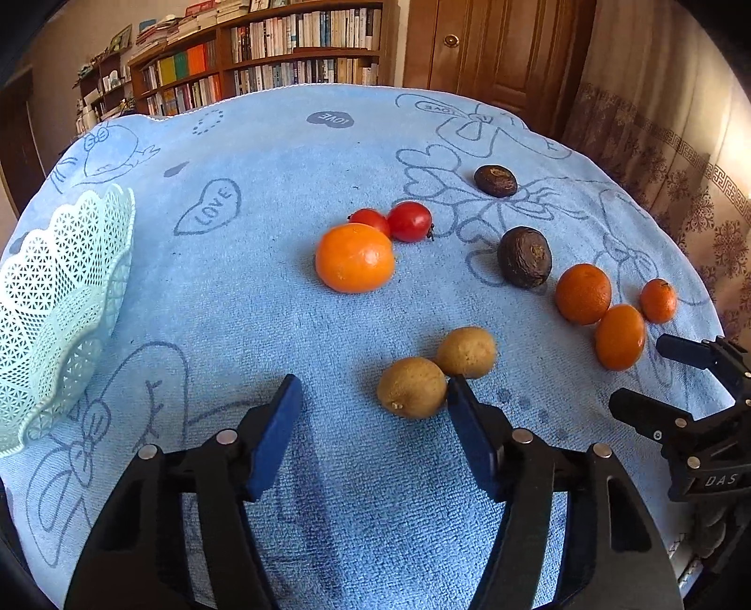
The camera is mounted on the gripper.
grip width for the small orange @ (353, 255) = 4.0 centimetres.
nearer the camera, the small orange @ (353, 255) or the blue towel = The blue towel.
